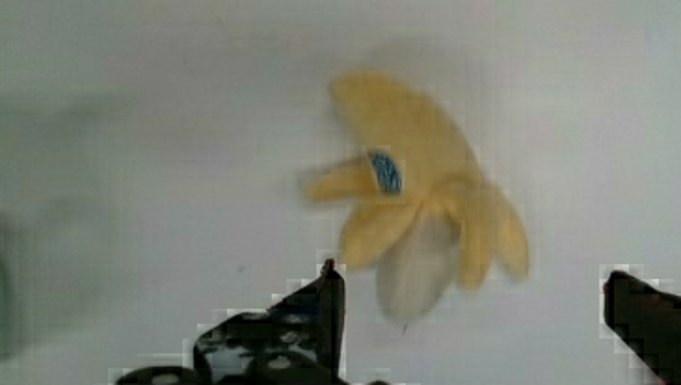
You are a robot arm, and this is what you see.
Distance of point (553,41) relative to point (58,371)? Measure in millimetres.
Somewhere around 278 millimetres.
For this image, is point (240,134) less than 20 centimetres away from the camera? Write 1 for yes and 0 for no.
0
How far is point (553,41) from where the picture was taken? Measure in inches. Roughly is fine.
Approximately 11 inches.
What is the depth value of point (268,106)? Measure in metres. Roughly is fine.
Its depth is about 0.28 metres.
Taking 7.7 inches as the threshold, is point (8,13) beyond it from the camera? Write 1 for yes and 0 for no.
1
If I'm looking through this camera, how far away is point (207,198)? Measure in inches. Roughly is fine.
The depth is 11 inches.
